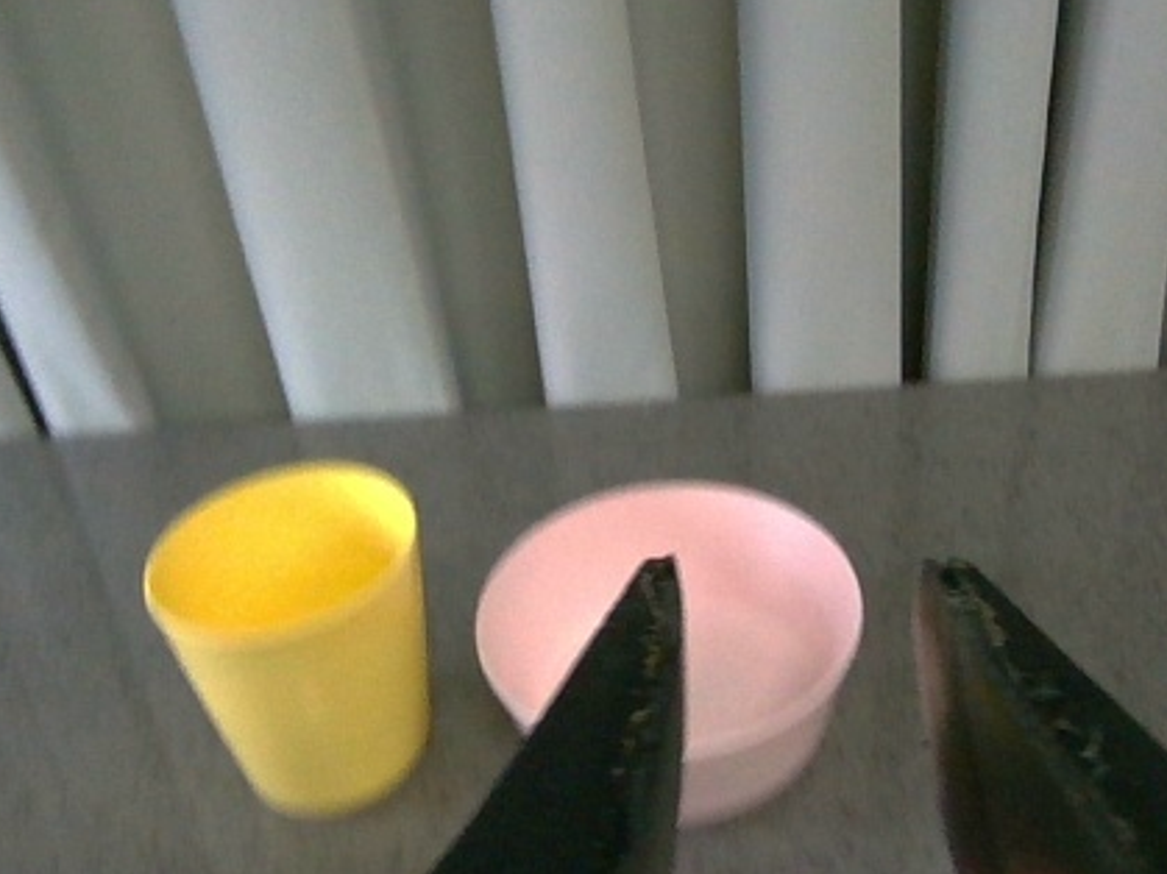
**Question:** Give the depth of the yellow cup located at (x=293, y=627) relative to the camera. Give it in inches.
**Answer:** 11.7

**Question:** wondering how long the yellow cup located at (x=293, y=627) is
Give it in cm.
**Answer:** 11.1

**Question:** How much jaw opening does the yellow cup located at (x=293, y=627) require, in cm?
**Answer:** 7.1

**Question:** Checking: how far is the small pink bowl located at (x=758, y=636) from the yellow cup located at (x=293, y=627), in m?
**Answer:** 0.167

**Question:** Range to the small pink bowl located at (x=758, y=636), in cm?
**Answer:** 39.5

